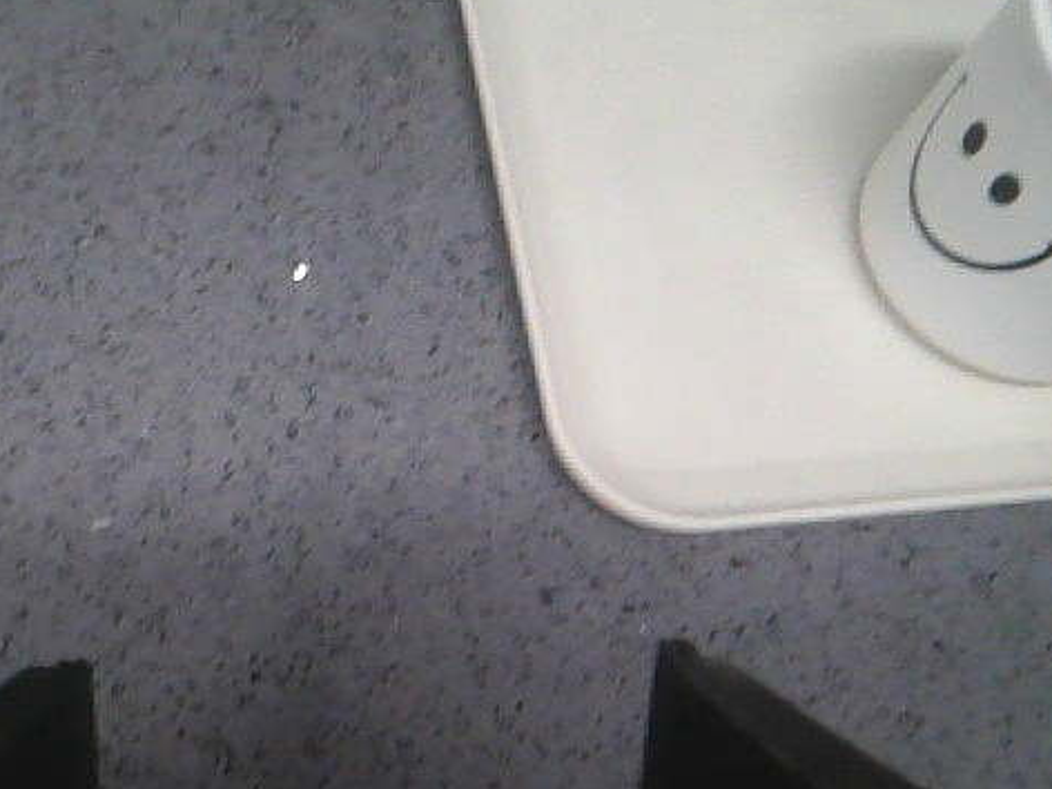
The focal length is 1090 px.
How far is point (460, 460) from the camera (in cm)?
27.4
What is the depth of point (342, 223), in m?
0.294
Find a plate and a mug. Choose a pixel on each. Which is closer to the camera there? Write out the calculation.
Plate: at (707, 284), depth ≈ 29.9 cm
Mug: at (992, 215), depth ≈ 25.7 cm
Compare the depths: 25.7 < 29.9
Closer to the camera: mug
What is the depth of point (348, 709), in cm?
25.0
